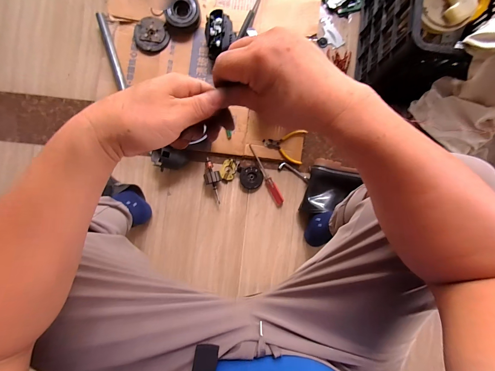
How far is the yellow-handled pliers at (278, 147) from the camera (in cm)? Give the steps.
Edges: (262, 142), (307, 132)
Real size parallel to the image plane ~ 13.8 cm
Size in pixels = sqrt((307 - 262)**2 + (142 - 132)**2) = 46 px
Focal length ~ 240 px
Distance = focal length * real size / size in pixels = 240 * 13.8 / 46 = 72.0 cm
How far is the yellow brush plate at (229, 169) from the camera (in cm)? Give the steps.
Edges: (232, 158), (224, 182)
Real size parallel to the image plane ~ 7.6 cm
Size in pixels = sqrt((232 - 224)**2 + (182 - 158)**2) = 25 px
Distance = focal length * real size / size in pixels = 240 * 7.6 / 25 = 73.0 cm
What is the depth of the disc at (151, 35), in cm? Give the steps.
Edges: (151, 16), (151, 54)
Real size parallel to the image plane ~ 11.6 cm
Size in pixels = 54 - 16 = 38 px
Distance = focal length * real size / size in pixels = 240 * 11.6 / 38 = 73.3 cm
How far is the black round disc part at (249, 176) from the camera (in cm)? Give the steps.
Edges: (250, 165), (250, 191)
Real size parallel to the image plane ~ 7.9 cm
Size in pixels = 191 - 165 = 26 px
Distance = focal length * real size / size in pixels = 240 * 7.9 / 26 = 72.9 cm
